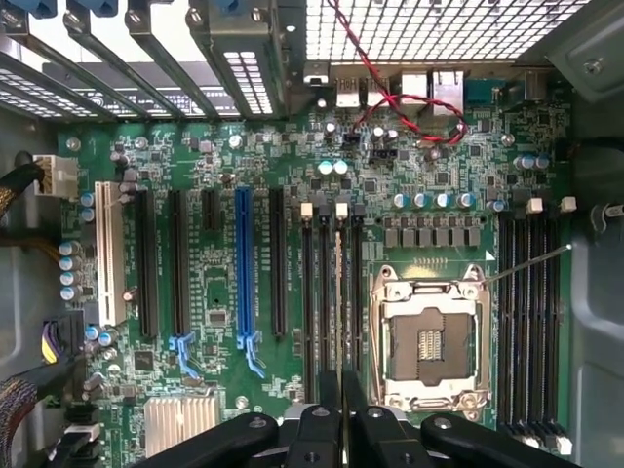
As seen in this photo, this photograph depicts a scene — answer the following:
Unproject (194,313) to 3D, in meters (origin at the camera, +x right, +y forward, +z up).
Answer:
(-0.074, 0.243, -0.048)

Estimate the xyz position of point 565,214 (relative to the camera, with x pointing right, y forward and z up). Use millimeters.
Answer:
(154, 230, 15)

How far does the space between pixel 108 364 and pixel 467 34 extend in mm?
274

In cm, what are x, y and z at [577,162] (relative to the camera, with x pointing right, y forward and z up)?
(16.7, 23.8, 4.8)

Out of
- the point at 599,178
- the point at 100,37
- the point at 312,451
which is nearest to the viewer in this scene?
the point at 312,451

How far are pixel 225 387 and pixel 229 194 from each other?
123 millimetres

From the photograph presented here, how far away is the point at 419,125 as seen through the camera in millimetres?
240

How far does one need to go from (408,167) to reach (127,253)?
0.185 m

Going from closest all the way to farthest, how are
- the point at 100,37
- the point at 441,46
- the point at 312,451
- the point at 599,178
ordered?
1. the point at 312,451
2. the point at 100,37
3. the point at 441,46
4. the point at 599,178

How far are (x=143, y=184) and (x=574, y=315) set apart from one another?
286mm

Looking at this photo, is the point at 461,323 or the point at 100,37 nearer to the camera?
the point at 100,37

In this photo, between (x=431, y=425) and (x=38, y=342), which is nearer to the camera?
(x=431, y=425)

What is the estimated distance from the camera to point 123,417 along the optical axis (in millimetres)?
244

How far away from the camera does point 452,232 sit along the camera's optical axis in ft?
0.781

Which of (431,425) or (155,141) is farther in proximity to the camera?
(155,141)

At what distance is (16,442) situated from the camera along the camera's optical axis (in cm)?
21.7

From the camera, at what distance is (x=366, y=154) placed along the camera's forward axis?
241 millimetres

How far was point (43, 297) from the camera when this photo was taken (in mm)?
229

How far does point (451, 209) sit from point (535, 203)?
1.85 inches

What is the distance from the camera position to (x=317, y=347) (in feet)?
0.798

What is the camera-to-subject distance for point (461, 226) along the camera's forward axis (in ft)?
0.798

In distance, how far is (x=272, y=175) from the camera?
241 millimetres

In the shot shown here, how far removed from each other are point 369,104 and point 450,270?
11.5 cm
